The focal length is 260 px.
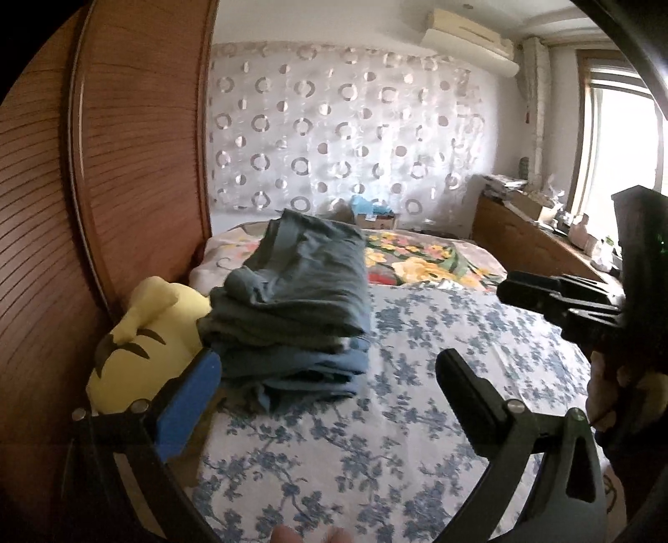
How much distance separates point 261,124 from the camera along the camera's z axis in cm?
159.1

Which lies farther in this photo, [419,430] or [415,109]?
[415,109]

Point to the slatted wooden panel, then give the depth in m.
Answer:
(125, 166), 0.462 m

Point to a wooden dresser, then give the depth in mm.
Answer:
(530, 237), 1336 mm

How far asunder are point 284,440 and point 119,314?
0.59 meters

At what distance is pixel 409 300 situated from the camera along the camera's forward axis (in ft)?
1.44

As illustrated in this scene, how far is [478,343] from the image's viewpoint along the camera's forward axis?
349 mm

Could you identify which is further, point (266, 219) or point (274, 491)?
point (266, 219)

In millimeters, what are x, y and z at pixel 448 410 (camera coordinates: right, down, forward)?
(143, 152, 253)

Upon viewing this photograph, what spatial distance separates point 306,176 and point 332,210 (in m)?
0.33

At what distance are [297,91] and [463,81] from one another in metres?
1.30

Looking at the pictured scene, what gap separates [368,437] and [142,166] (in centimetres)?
80.5

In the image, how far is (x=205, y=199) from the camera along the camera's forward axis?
100.9cm

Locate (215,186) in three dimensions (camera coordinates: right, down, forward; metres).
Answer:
(-0.880, -0.749, 1.816)

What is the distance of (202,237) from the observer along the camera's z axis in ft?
3.41

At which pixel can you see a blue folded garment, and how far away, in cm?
[300,368], 22.2 cm

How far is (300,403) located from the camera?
253mm

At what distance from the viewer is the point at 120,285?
1.704ft

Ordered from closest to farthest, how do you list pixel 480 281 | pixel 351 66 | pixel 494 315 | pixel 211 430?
pixel 211 430, pixel 494 315, pixel 480 281, pixel 351 66

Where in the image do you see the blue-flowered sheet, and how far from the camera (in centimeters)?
[417,375], 29.8 centimeters

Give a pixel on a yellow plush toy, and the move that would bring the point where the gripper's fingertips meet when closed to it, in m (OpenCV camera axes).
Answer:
[138,342], offset (-0.338, 0.075, 0.234)

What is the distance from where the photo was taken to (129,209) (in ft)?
1.71
